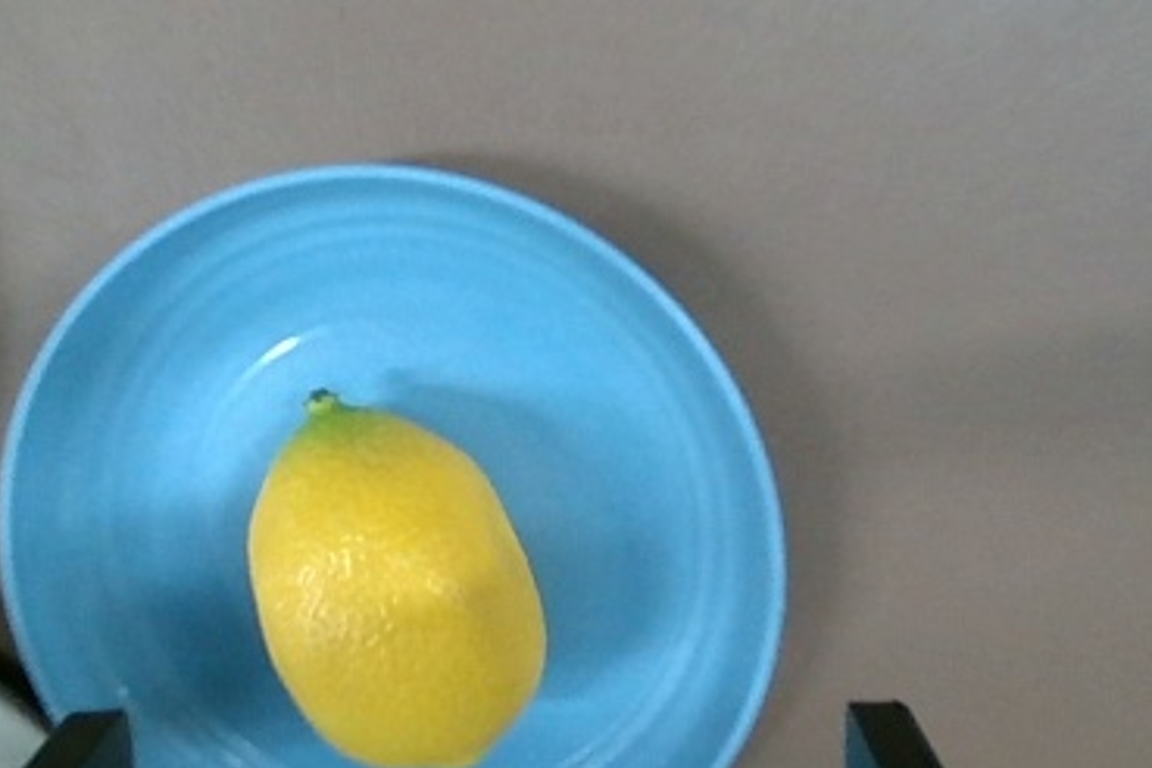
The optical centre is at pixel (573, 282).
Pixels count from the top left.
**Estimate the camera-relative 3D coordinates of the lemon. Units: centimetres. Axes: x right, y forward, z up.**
(-3.8, 26.1, -6.7)

